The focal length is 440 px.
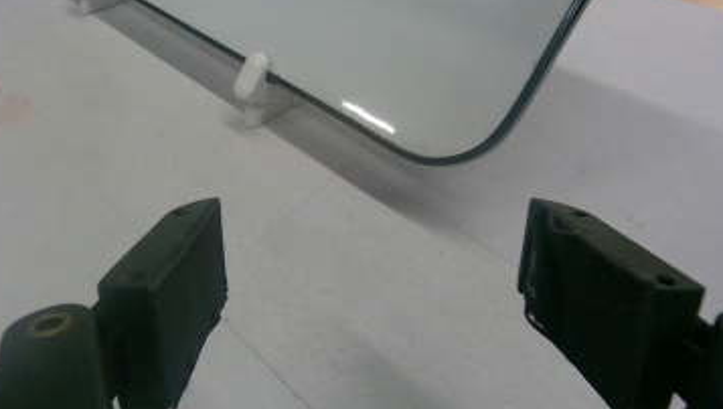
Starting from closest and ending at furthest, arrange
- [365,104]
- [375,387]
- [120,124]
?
1. [375,387]
2. [365,104]
3. [120,124]

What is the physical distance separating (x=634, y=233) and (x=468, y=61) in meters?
0.10

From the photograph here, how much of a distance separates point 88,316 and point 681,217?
0.23 m

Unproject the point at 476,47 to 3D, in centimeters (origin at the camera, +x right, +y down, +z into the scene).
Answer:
(4.2, -5.7, 16.2)

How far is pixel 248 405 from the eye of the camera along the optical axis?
13.8 centimetres

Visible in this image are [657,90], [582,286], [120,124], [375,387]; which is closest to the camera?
[582,286]

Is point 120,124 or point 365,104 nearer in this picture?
point 365,104

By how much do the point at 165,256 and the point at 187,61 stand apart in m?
0.21

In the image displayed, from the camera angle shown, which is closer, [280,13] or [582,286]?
[582,286]

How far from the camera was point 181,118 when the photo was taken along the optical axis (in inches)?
8.76

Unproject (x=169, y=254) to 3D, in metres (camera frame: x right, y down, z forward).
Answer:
(-0.033, 0.009, 0.074)

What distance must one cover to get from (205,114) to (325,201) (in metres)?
0.09

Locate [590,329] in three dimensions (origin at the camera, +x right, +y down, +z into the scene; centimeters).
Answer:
(4.0, 2.2, 8.1)

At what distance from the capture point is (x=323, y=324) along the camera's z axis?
158 mm

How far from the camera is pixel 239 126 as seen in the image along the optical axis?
0.725 ft

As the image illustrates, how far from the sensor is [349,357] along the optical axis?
0.15 m

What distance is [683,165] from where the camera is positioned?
8.77 inches

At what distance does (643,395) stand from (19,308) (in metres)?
0.19

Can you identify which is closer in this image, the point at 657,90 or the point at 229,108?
the point at 229,108

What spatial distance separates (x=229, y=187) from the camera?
19.6cm

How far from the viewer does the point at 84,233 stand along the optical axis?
0.572 ft

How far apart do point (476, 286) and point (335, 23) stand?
12.3 cm

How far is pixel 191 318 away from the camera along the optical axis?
0.08 meters
